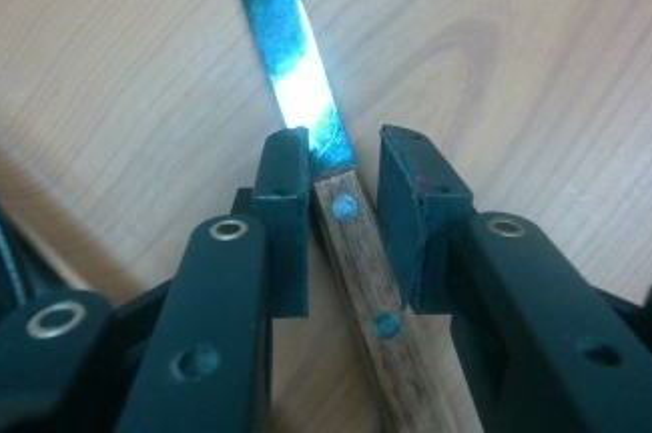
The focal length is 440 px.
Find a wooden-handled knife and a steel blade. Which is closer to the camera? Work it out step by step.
Wooden-handled knife: at (414, 407), depth ≈ 10.5 cm
Steel blade: at (281, 27), depth ≈ 13.8 cm
Comparison: 10.5 < 13.8
Answer: wooden-handled knife
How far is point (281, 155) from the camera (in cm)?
9.9
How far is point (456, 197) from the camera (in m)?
0.084
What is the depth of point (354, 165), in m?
0.124
